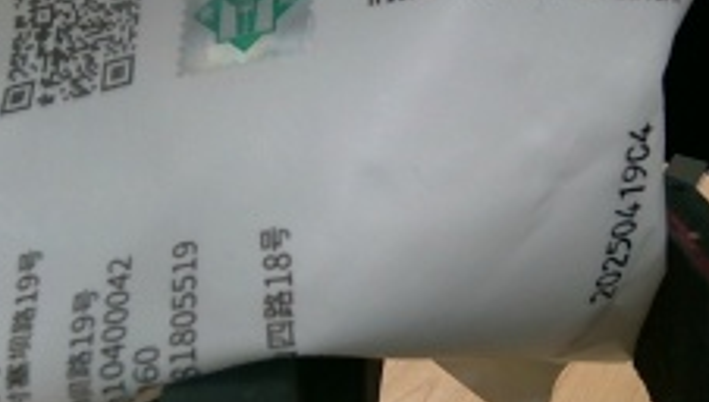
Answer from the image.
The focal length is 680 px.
**Question:** Going by depth from the camera, is the surface at <685, 315> the nearer one relative to the surface at <638, 384>? Reply YES or NO.
**Answer:** YES

**Question:** Going by depth from the camera, is the surface at <208, 362> the nearer one relative to the surface at <440, 381>? Reply YES or NO.
**Answer:** YES

**Question:** Estimate how far from the lens the surface at <619, 51> is. Give it in inches.
**Answer:** around 2.4 inches

**Question:** Find the distance between the surface at <428, 221> and the camera. Give it in inches.
**Answer:** around 2.4 inches

**Question:** What is the distance between the camera and the surface at <409, 205> in inches?
**Answer:** around 2.4 inches

**Question:** Straight-line distance, the surface at <638, 384> to the surface at <440, 381> in inches?
**Answer:** around 2.9 inches

